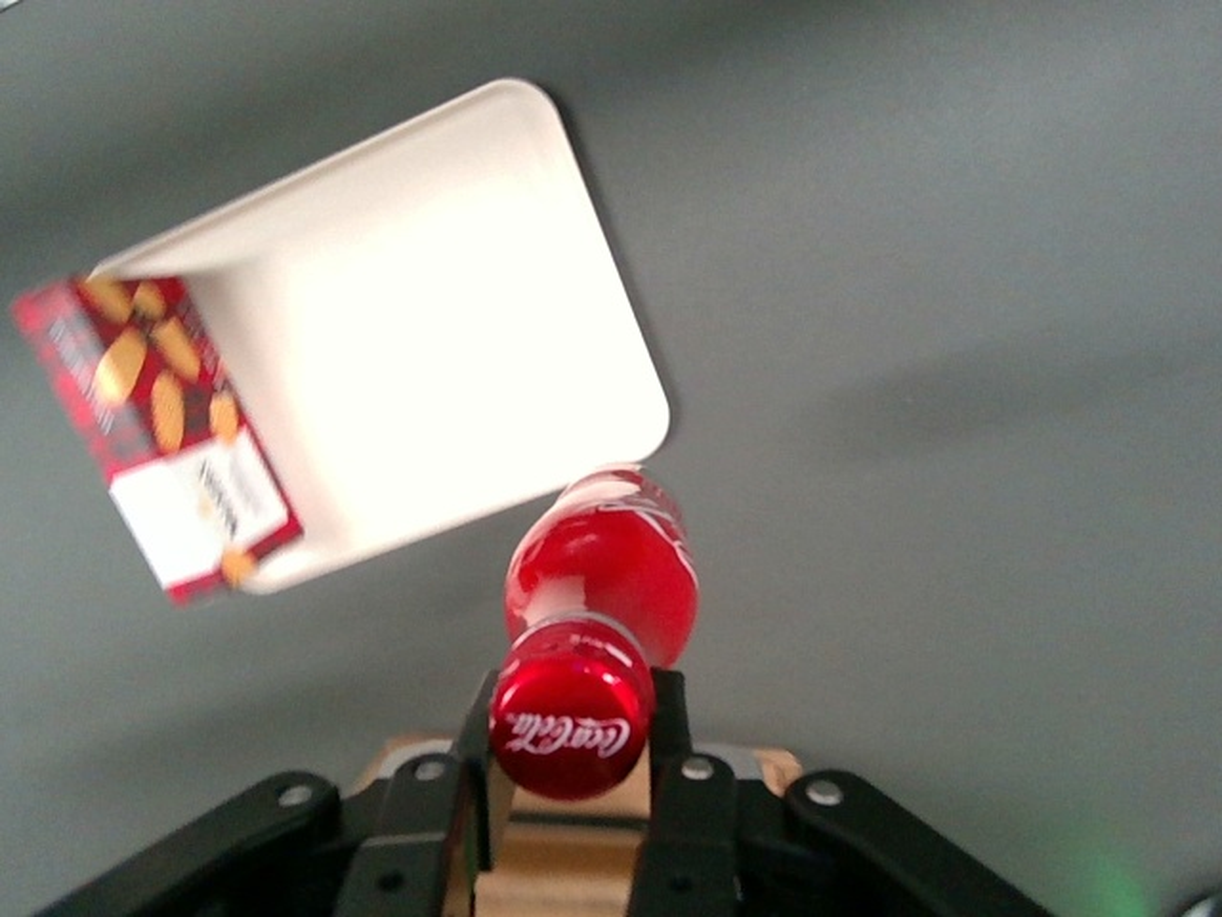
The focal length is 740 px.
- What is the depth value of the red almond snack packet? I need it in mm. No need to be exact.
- ~429 millimetres
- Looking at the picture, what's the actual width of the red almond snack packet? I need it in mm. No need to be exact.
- ~93 millimetres
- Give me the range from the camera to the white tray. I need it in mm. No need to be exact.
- ~493 millimetres
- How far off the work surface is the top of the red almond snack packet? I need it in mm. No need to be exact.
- ~101 millimetres
